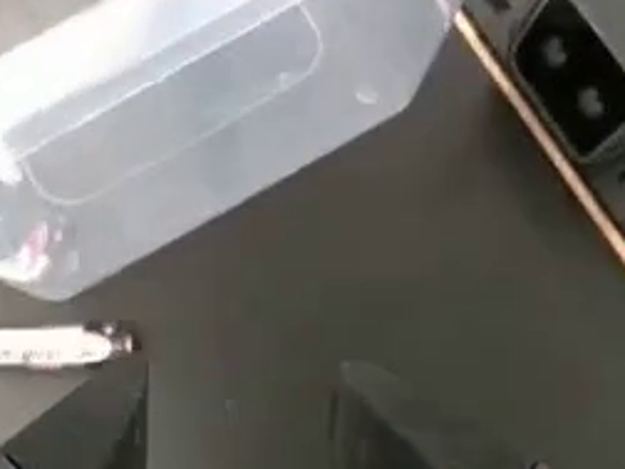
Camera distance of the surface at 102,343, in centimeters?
24.7 centimetres

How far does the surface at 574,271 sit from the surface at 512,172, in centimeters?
3.7 centimetres

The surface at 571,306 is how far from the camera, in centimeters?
26.2 centimetres

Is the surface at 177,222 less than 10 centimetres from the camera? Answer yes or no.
No

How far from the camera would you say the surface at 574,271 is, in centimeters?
26.5 centimetres

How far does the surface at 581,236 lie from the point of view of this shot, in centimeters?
26.8 centimetres

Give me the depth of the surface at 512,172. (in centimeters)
27.4 centimetres

